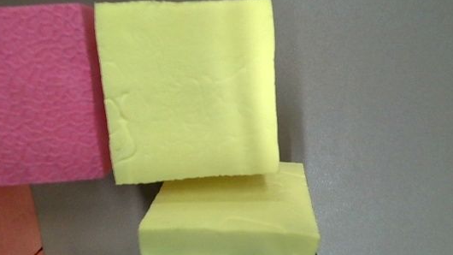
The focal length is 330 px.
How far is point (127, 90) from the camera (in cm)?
11.6
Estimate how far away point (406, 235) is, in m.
0.195
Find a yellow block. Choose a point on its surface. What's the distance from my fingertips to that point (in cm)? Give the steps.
Where the fingertips would meet: at (233, 241), depth ≈ 16.4 cm
Yellow block: at (187, 67), depth ≈ 11.4 cm
Forward = object depth - fingertip depth = 11.4 - 16.4 = -5.0 cm
Right of the fingertips ≈ -1.2 cm
Down from the fingertips ≈ -7.8 cm
Straight-line distance = √(forward² + right² + down²) = √((-5.0)² + (-1.2)² + (-7.8)²) = 9.3 cm
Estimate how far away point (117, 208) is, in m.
0.184
